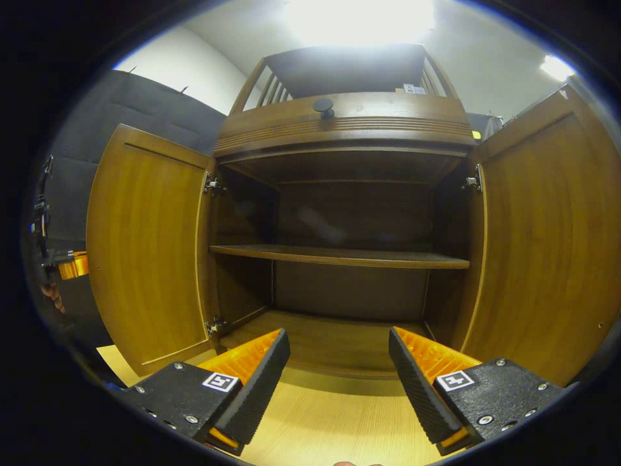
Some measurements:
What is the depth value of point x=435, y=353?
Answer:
0.083 m
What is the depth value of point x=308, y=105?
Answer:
0.239 m
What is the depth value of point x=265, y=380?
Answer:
0.084 m
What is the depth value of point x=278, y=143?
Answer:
0.246 m
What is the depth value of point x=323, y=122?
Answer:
0.229 m
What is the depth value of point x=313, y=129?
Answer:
0.232 m
